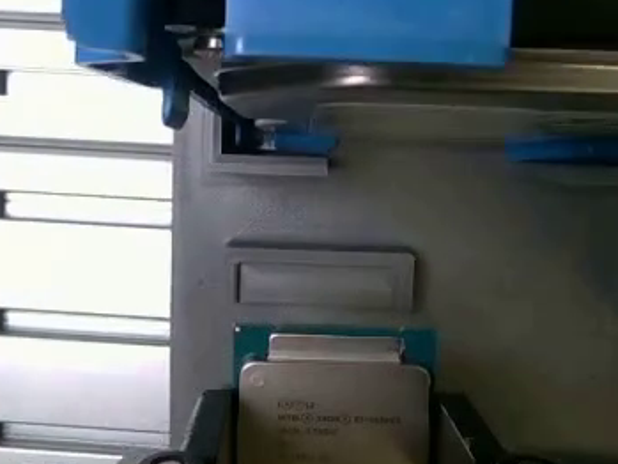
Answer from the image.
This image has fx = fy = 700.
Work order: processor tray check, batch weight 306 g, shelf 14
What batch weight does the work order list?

The work order lists a batch weight of 306 g.

What distance separates the single cpu located at (332, 440) from the camera?

14.5 centimeters.

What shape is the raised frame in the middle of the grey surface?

It is a wide rectangle.

How far does the spot at pixel (567, 101) lie from the point of view of this shot?

8.2 centimeters.

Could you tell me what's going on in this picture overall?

A gripper at the bottom of the view is holding a processor with a silver metal lid and a green edge. Behind it is a grey surface with raised shapes on it, with blue parts and metal near the top. On the left, bright white areas are crossed by grey horizontal bars.

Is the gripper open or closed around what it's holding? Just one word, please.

Closed

